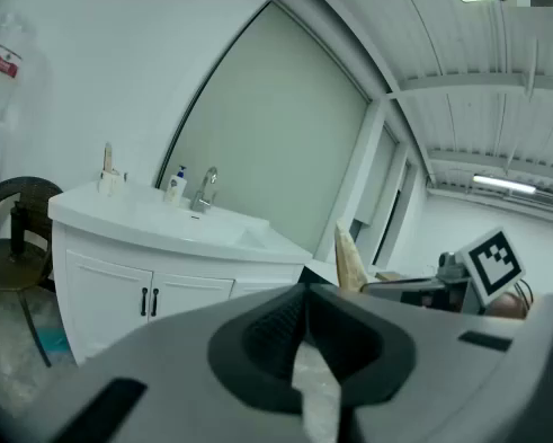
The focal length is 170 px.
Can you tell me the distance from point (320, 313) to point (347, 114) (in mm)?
1966

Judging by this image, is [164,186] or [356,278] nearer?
[356,278]

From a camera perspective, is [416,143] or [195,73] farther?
[416,143]

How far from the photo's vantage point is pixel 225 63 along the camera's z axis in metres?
0.852

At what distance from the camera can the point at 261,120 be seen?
1.116 metres

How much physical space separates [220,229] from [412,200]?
3428mm

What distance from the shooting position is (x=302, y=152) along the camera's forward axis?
4.509 ft

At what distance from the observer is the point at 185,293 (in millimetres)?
579

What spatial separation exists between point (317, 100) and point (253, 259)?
1.424m

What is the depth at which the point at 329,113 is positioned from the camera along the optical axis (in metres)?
1.373

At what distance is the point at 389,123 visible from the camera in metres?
1.815

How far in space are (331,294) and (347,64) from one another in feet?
6.978

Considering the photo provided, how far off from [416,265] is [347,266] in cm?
458.5

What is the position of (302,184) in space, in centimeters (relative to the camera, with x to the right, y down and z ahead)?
(22.7, -33.2, 147.9)

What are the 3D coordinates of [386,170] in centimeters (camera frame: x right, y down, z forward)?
(169.4, -77.2, 219.4)

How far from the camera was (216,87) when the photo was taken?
896 millimetres

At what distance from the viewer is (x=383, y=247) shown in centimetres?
278.8

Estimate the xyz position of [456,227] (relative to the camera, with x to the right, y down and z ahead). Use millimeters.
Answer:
(4160, 268, 2653)

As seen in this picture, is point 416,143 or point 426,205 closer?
point 416,143

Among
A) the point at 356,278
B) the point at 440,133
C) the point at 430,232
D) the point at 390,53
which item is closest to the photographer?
the point at 356,278

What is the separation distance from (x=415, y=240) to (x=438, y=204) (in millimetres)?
1112

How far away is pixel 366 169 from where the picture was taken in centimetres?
165.8

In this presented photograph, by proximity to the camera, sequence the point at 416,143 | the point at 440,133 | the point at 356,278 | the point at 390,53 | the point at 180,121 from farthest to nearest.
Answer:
the point at 416,143 > the point at 440,133 > the point at 390,53 > the point at 180,121 > the point at 356,278
